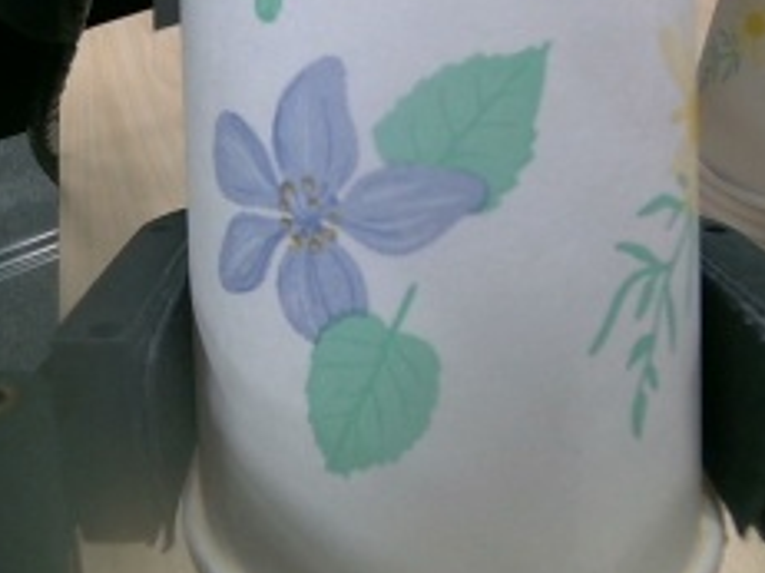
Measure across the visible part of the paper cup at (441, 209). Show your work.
Physical size ≈ 4.2 cm
Opposite edges: (189, 214), (692, 206)
Size in pixels = √((692 − 189)² + (214 − 206)²) = 503 px
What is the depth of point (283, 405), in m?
0.06
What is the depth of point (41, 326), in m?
1.20
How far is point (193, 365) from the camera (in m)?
0.07
